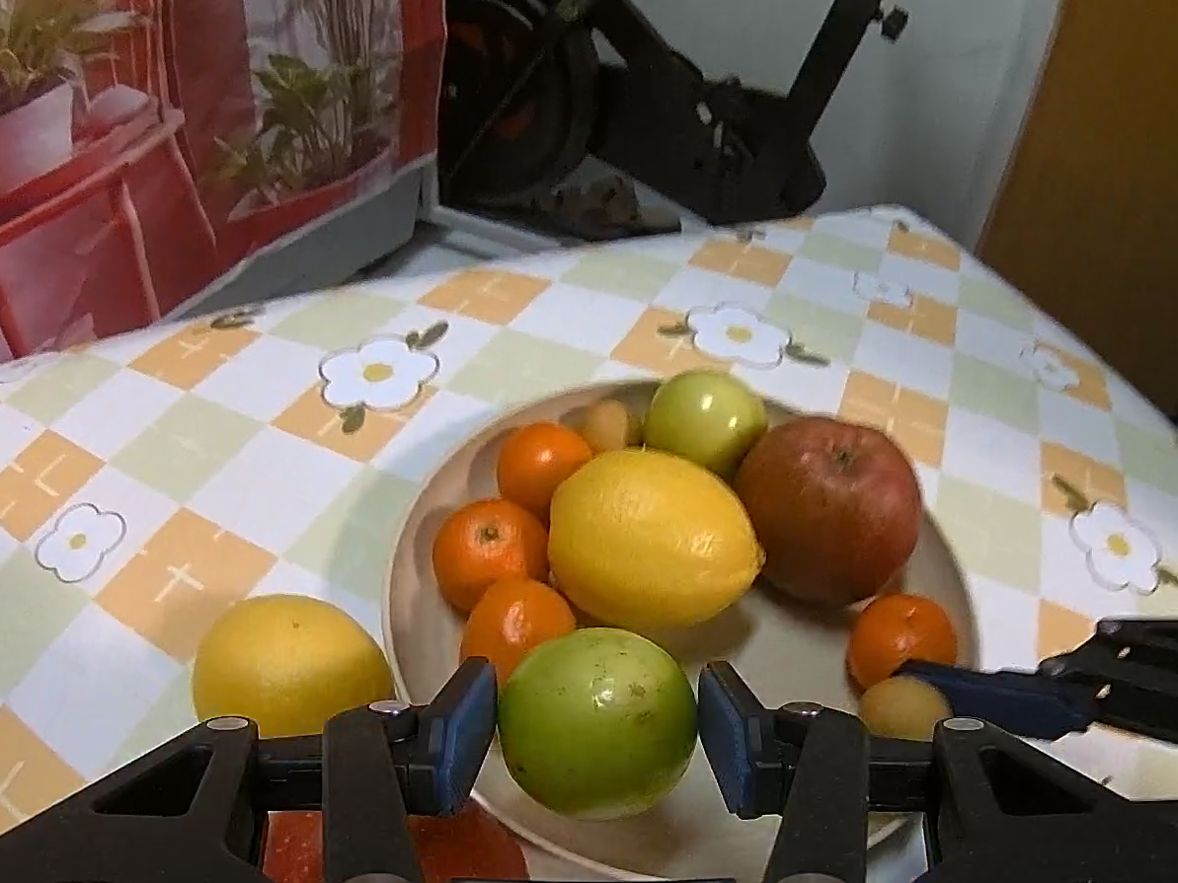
Does the round green fruit seen at (594, 708) fail to be nearer the camera than the lemon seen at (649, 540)?
Answer: no
If the aim is to nudge the lemon so it ends up nearer the red apple seen at (830, 490), should the gripper contact the lemon on its left or right side from the camera's perspective?
Answer: left
Poking the red apple seen at (830, 490) so it drifts away from the lemon: right or left side, as the camera sees it?
Answer: left
